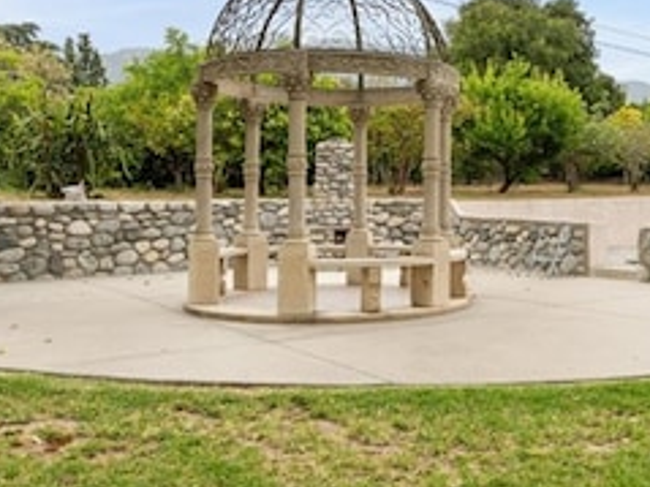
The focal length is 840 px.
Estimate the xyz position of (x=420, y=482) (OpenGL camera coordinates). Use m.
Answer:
(0.41, -0.99, -3.45)

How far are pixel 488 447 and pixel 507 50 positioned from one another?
1074 inches

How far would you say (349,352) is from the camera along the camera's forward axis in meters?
6.04

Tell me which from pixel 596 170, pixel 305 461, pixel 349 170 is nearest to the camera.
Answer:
pixel 305 461

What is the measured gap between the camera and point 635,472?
11.1 ft

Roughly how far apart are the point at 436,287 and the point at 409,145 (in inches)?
464

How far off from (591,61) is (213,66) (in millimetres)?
25553

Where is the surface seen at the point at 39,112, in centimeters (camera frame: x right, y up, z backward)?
(-498, 236, -1649)

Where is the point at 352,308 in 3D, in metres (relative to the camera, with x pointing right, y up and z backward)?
(0.31, -0.64, -8.29)

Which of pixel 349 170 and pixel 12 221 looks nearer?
pixel 12 221

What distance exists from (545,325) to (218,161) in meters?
12.2

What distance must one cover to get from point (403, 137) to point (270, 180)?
3.40m

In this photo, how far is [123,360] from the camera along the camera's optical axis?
19.3ft

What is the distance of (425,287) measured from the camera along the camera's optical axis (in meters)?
8.06

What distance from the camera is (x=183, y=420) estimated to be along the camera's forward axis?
14.6 ft

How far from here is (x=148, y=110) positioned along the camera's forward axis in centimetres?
1964

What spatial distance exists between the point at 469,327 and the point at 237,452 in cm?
346

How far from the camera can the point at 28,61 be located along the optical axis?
2823cm

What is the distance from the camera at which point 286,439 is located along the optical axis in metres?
4.08

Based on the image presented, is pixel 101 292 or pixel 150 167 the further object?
pixel 150 167

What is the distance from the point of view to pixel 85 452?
4.05 meters

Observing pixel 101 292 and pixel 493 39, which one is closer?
pixel 101 292

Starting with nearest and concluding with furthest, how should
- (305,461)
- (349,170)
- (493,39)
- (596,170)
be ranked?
(305,461) → (349,170) → (596,170) → (493,39)
